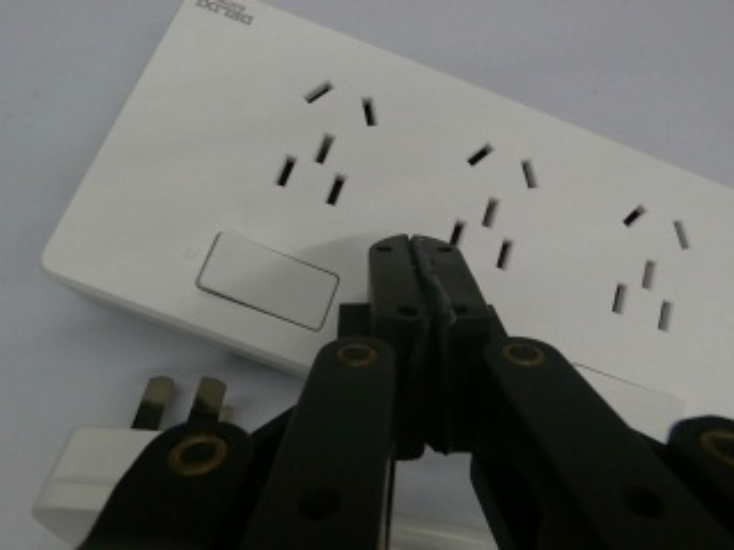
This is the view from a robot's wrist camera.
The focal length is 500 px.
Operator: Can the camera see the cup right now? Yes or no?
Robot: No
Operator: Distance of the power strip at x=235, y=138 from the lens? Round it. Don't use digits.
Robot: Twelve centimetres
